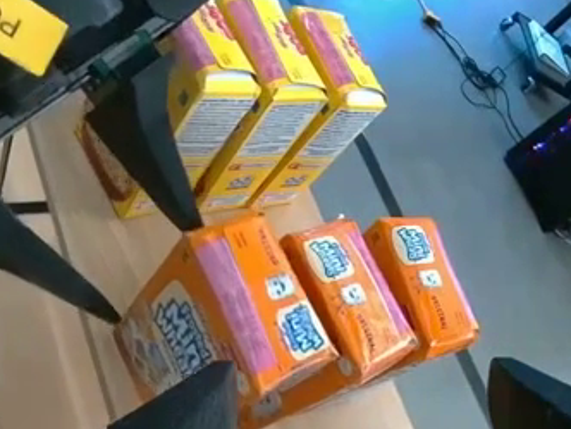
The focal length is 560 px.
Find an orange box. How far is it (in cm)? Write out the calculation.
Location: (221, 309)
Edges: (173, 250), (252, 401)
Size in the image = sqrt((252 - 173)^2 + (401 - 250)^2) = 170 px
Real size: about 7.2 cm
Depth = focal length * real size / size in the image = 560 * 7.2 / 170 = 23.7 cm
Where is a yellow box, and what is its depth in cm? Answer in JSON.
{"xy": [212, 80], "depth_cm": 26.2}
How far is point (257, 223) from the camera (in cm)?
24.0
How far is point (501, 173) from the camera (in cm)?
277.2
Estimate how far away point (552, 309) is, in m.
2.469
